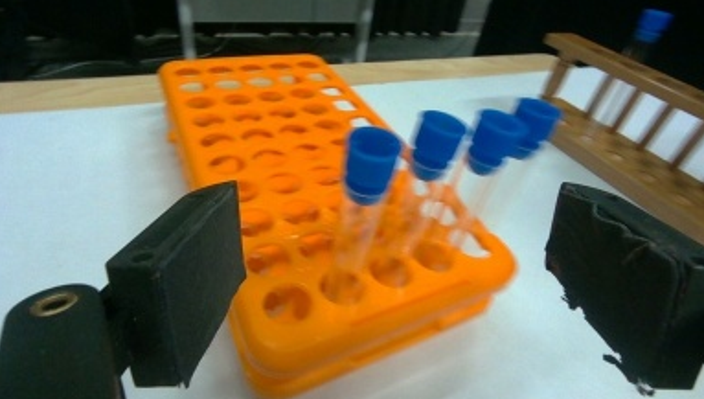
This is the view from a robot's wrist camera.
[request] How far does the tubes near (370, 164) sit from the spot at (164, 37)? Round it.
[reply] Somewhere around 217 centimetres.
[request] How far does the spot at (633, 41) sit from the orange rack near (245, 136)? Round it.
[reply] Somewhere around 31 centimetres.
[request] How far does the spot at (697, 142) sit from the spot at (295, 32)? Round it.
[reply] Somewhere around 211 centimetres.
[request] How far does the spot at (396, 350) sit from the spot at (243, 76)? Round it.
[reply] Somewhere around 21 centimetres.
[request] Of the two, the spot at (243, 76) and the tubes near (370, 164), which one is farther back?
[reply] My answer is the spot at (243, 76).
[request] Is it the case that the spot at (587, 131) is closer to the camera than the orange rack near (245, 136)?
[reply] no
